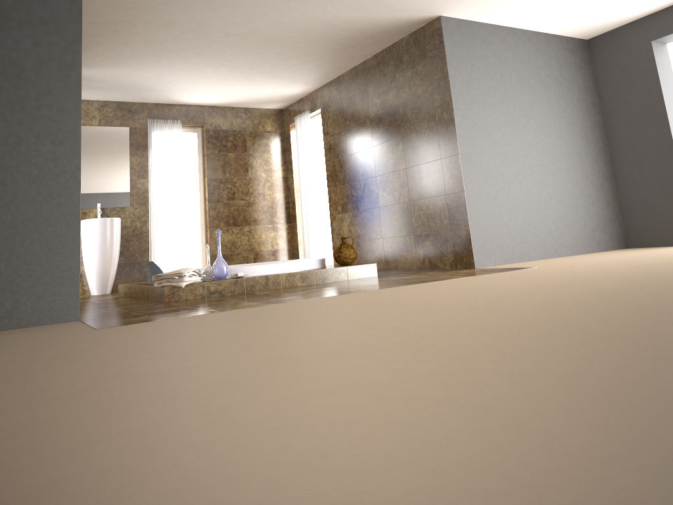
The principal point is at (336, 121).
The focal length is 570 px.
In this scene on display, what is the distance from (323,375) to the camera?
1404 mm

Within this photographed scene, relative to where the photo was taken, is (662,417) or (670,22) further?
(670,22)

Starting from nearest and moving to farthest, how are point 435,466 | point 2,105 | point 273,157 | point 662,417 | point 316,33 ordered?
point 435,466
point 662,417
point 2,105
point 316,33
point 273,157

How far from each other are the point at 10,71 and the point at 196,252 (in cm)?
719

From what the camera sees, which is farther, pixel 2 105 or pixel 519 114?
pixel 519 114

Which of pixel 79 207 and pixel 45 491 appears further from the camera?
pixel 79 207

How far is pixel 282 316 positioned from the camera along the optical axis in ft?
9.07

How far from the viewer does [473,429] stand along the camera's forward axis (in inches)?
36.0

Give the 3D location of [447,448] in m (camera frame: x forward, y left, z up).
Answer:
(0.84, -0.17, -0.48)

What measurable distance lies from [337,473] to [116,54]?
231 inches

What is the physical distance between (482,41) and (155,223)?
189 inches

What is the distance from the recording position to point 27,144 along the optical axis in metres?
3.63

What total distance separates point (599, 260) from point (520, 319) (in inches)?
130

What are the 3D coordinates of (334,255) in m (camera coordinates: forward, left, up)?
(5.47, 0.02, -1.29)

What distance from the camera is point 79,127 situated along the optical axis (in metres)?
3.80

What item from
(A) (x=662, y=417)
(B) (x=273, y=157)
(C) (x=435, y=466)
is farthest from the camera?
(B) (x=273, y=157)

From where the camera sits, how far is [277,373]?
1.48 metres

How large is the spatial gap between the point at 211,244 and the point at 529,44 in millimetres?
4922

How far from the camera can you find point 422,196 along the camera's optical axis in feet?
19.4

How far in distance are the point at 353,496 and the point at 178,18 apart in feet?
16.5

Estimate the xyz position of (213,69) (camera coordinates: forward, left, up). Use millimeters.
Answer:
(6781, 1463, 626)

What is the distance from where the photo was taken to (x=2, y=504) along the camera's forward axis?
0.79 m

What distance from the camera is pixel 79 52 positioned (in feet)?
12.9
